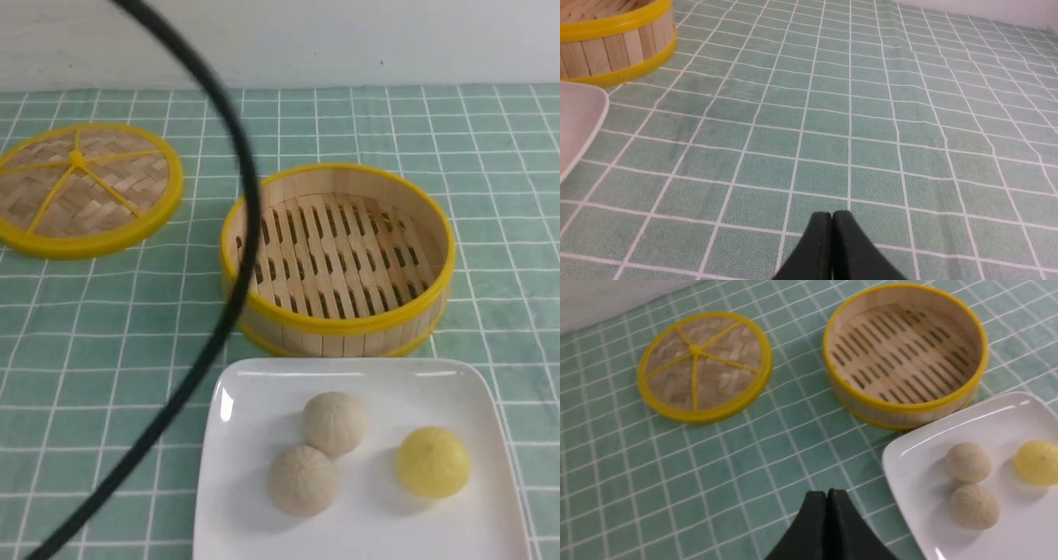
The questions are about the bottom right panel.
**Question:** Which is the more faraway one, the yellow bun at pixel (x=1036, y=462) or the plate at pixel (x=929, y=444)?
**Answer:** The plate

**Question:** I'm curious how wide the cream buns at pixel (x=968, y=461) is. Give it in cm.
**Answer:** 5.1 centimeters

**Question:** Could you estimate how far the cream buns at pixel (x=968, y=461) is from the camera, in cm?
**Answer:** 41.9 centimeters

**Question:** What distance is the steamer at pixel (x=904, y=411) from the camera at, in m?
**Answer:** 0.444 meters

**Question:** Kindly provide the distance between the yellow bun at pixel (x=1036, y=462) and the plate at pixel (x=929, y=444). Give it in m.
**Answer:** 0.120 meters

